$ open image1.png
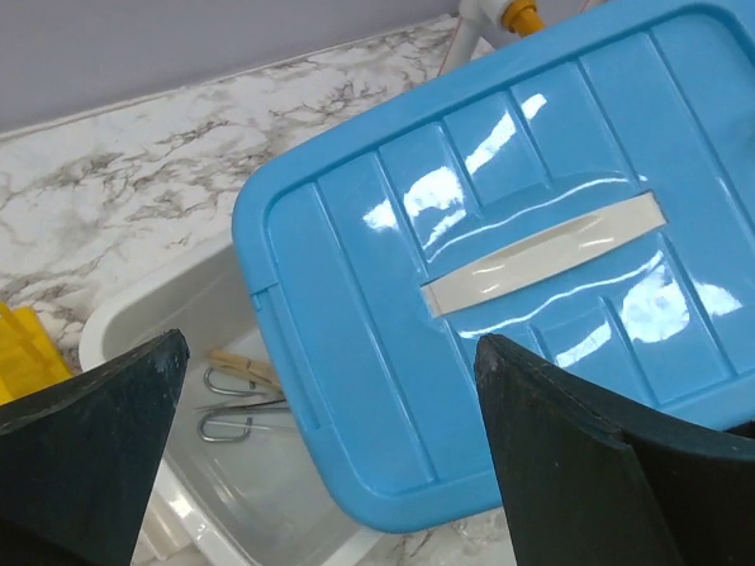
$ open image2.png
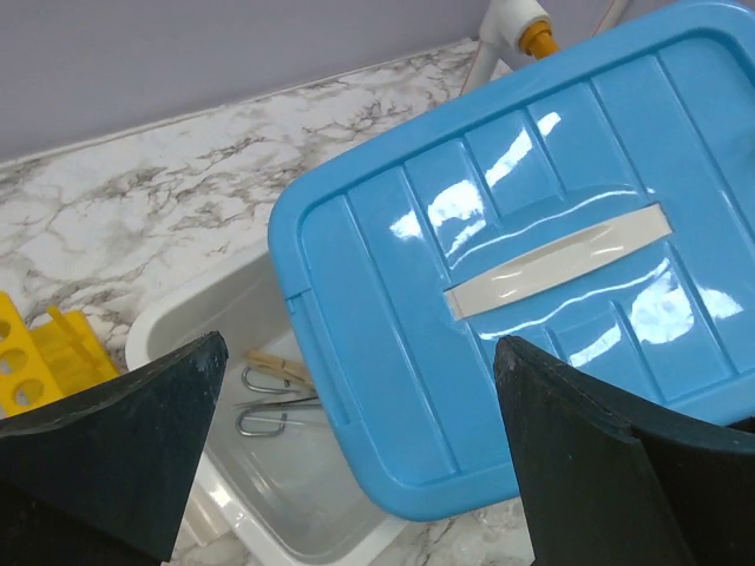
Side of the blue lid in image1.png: right.
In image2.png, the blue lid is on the right.
